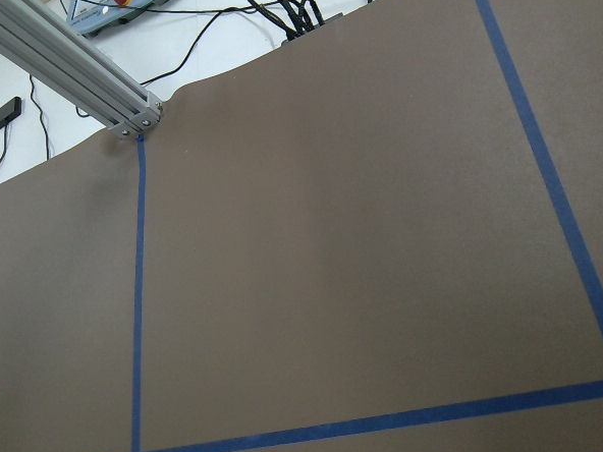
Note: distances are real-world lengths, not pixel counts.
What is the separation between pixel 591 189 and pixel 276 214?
257 millimetres

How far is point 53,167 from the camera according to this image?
2.114 feet

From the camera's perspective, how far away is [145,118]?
0.562 meters

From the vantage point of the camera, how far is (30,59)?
0.467 m

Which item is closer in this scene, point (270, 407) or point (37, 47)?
point (270, 407)

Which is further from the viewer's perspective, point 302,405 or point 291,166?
point 291,166

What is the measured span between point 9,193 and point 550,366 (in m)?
0.701

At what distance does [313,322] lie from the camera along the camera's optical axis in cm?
39.4

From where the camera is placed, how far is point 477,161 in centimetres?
38.1

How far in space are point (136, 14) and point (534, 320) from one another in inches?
33.75

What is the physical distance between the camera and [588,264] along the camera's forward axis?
1.053 ft

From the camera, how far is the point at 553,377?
1.004 feet

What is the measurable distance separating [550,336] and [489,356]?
0.136ft

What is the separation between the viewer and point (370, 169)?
422 millimetres

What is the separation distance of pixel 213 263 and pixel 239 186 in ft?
0.273

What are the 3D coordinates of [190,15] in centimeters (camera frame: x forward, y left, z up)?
(81.1, 19.1, 36.3)

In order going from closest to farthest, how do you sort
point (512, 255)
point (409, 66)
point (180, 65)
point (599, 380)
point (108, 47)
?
point (599, 380) → point (512, 255) → point (409, 66) → point (180, 65) → point (108, 47)

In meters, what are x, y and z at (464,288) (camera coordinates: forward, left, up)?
(0.351, -0.121, -0.047)

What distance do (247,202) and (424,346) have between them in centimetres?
22.2

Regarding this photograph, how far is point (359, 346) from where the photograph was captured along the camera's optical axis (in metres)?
0.369

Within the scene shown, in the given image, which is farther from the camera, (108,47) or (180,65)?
(108,47)

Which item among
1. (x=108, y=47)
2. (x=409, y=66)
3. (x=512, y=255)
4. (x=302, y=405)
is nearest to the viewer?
(x=512, y=255)

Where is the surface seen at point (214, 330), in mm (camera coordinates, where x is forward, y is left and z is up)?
(434, 81, -97)
